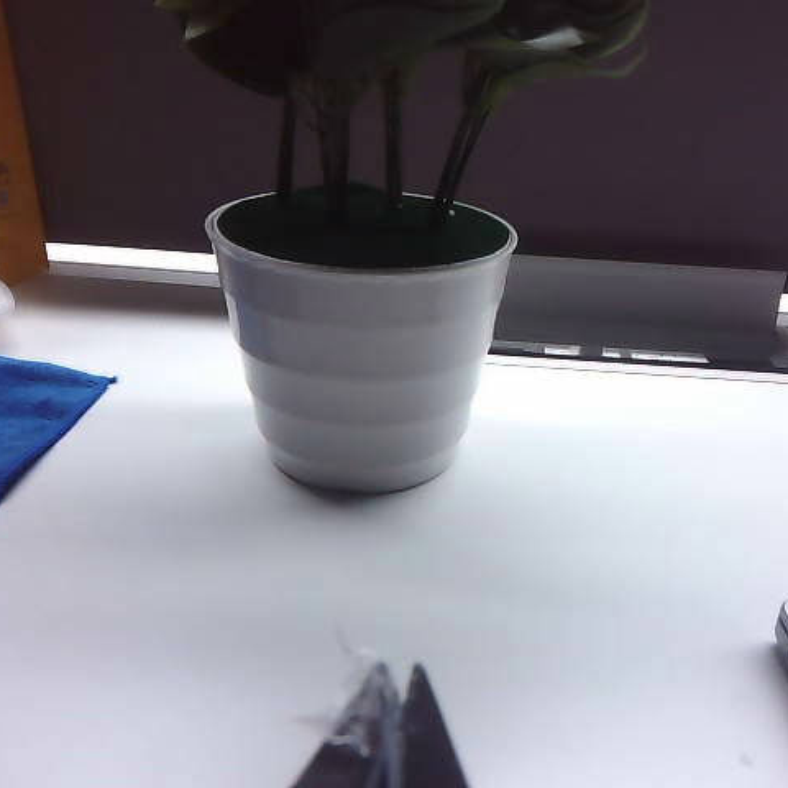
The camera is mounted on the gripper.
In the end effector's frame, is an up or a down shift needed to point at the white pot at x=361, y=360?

down

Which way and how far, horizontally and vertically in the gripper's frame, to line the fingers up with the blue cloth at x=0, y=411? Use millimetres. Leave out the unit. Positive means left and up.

+268, -142

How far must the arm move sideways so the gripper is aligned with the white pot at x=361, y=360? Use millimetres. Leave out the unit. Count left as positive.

+43

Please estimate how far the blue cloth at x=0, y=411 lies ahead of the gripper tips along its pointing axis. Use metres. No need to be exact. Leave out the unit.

0.31

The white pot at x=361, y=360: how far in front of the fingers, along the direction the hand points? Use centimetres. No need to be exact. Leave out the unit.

25

